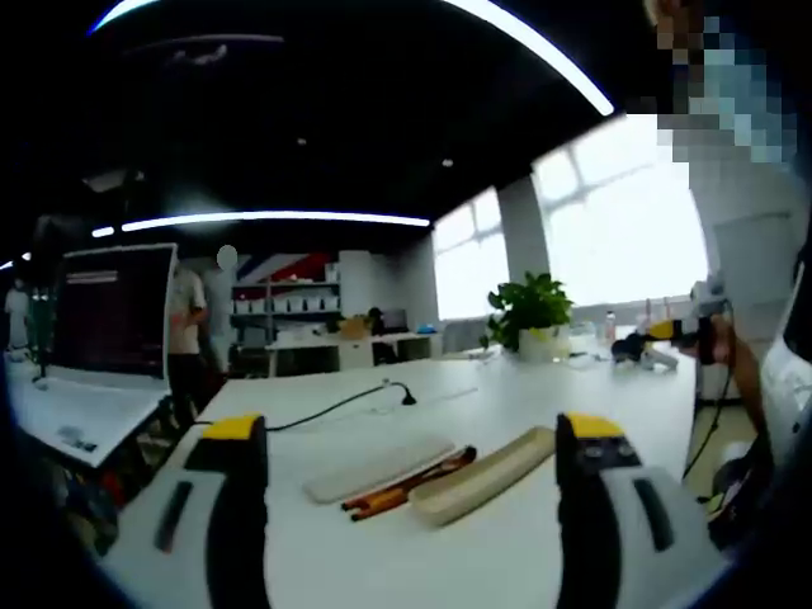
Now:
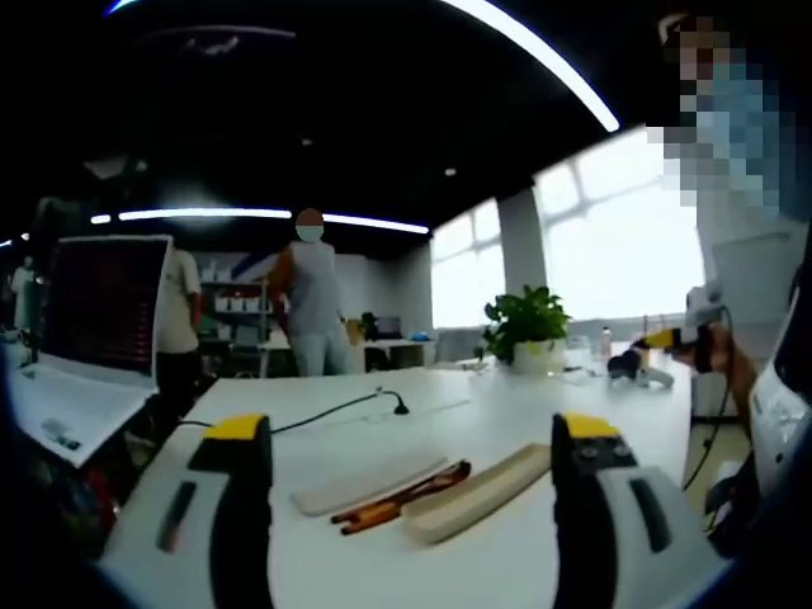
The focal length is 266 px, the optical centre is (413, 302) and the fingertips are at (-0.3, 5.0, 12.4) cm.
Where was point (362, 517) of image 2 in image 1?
[371, 503]
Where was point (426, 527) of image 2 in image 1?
[434, 510]
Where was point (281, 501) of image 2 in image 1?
[291, 493]
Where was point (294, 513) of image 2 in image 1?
[306, 501]
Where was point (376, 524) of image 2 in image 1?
[385, 509]
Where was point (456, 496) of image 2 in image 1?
[462, 480]
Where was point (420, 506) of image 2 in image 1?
[427, 491]
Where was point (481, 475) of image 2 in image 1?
[487, 459]
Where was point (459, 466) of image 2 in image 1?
[466, 451]
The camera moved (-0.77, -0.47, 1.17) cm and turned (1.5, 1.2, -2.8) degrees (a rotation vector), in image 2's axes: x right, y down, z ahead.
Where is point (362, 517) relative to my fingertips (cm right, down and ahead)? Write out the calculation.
Same point in image 1: (371, 503)
Lens distortion: too large to triangulate
Estimated depth ≈ 21.5 cm
Right of the camera ≈ -5.6 cm
Down from the camera ≈ 23.4 cm
From the fingertips = (right, down, depth) - fingertips = (-5.6, 23.4, 21.5) - (-0.3, 5.0, 12.4) = (-5.3, 18.4, 9.1) cm
If I closed now, would that point be between the fingertips? no
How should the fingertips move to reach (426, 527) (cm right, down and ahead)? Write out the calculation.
Same point in image 1: (434, 510)
Lens distortion: too large to triangulate
Estimated depth ≈ 20.2 cm
Right of the camera ≈ 1.4 cm
Down from the camera ≈ 23.4 cm
From the fingertips = (right, down, depth) - fingertips = (1.4, 23.4, 20.2) - (-0.3, 5.0, 12.4) = (1.7, 18.4, 7.8) cm
If I closed now, would that point be between the fingertips? no
